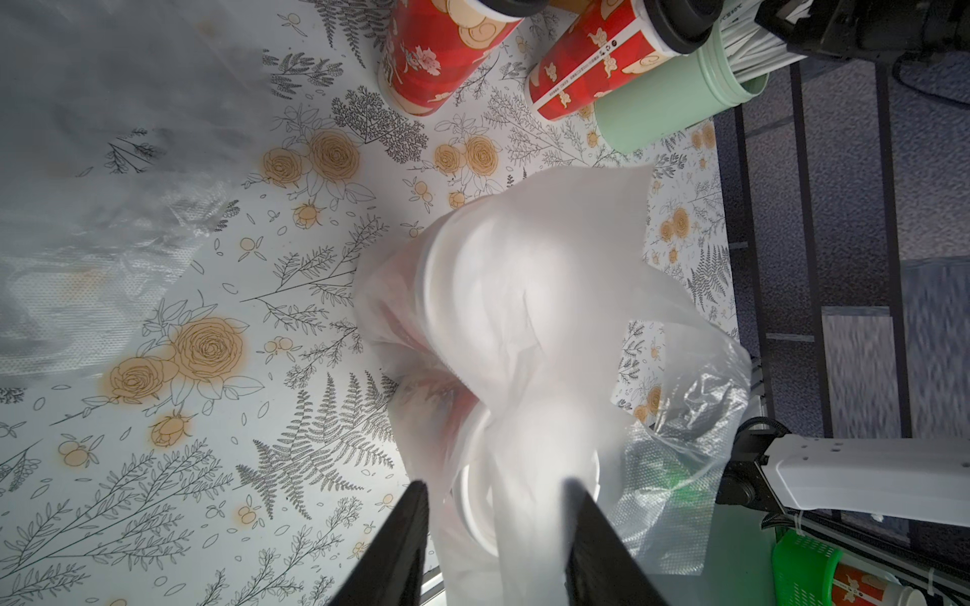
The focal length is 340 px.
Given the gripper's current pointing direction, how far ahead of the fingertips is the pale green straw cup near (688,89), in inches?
14 inches.
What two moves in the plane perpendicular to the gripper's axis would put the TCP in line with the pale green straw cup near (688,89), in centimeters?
21 centimeters right / 11 centimeters up.
